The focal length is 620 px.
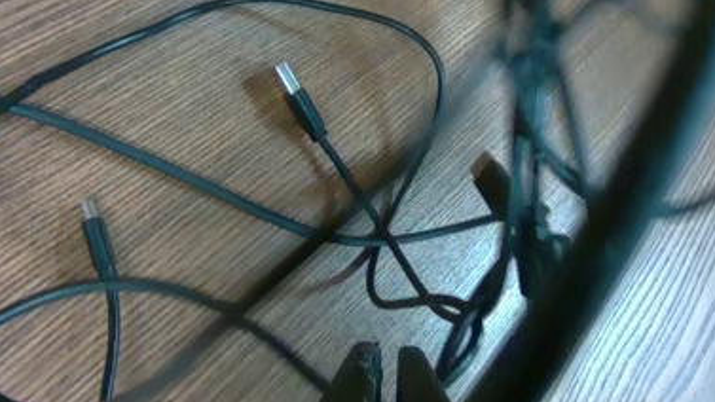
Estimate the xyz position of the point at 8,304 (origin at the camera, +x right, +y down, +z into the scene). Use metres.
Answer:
(-0.105, 0.031, 0.194)

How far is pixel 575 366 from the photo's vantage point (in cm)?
34.4

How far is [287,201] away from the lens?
249 millimetres

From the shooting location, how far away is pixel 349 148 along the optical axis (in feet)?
0.879

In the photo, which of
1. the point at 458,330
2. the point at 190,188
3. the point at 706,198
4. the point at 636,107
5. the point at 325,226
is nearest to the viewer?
the point at 190,188

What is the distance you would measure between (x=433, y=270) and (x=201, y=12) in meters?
0.151

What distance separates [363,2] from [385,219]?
0.099 metres

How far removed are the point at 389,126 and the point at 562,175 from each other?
0.126 m

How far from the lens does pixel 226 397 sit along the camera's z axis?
0.755 ft

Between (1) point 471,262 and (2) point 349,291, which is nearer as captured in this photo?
(2) point 349,291

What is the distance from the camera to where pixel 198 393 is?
0.224 m

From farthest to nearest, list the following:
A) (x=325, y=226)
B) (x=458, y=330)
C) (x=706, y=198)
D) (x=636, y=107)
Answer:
(x=706, y=198) > (x=636, y=107) > (x=458, y=330) > (x=325, y=226)

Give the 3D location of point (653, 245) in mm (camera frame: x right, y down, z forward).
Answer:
(197, 30, 399)

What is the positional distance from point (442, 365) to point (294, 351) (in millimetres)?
78

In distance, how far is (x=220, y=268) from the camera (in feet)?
0.761

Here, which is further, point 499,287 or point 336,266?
point 499,287

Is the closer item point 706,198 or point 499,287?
point 499,287

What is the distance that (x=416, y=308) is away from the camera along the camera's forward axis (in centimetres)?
28.2

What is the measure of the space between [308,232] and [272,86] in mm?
61

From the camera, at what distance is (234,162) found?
0.779ft

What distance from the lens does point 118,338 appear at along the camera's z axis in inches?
8.30

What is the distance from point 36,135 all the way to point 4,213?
0.026 m

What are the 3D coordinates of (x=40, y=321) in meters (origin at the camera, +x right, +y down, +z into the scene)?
(-0.098, 0.037, 0.198)
